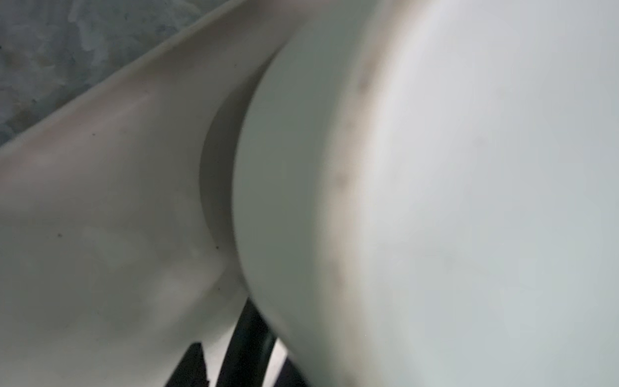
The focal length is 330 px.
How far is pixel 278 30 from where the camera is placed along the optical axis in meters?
0.124

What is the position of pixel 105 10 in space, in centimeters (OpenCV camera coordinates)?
(-7.4, -6.2, 10.8)

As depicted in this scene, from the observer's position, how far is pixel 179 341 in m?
0.122

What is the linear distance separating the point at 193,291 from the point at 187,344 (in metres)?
0.018

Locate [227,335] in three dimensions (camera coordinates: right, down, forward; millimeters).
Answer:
(-32, 50, 127)

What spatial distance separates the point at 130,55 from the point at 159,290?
8.2 cm

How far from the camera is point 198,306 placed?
0.123 meters

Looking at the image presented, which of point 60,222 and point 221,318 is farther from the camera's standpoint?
point 221,318

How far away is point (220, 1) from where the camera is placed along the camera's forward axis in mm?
120

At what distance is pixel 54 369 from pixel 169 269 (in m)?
0.050

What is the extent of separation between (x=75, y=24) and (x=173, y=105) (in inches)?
1.75

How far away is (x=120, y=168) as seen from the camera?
0.110 metres

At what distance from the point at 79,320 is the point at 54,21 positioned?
100 millimetres

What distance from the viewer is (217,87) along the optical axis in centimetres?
11.9

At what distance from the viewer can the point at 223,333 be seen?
0.416 feet

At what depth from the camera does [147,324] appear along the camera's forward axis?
4.64 inches

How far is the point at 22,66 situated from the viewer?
101 millimetres

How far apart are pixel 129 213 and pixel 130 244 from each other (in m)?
0.011

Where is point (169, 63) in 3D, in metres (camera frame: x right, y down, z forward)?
(-0.050, -0.043, 0.111)
